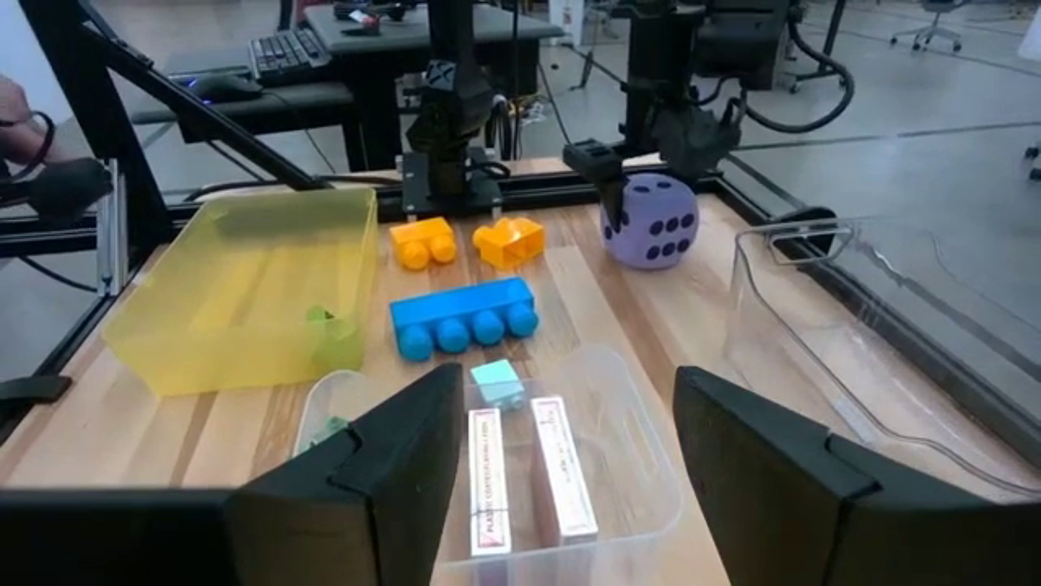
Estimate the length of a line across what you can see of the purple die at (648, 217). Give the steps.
True size ≈ 9.9 cm
Endpoints: (648, 173), (648, 267)
Apparent size = 267 − 173 = 94 px
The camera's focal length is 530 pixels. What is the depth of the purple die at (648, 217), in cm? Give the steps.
Depth = focal length × true size / apparent size = 530 × 9.9 / 94 = 55.8 cm
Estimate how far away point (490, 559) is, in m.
0.240
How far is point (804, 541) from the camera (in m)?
0.065
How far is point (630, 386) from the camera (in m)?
0.441
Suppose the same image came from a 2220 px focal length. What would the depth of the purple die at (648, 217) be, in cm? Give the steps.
Depth = focal length × true size / apparent size = 2220 × 9.9 / 94 = 233.8 cm
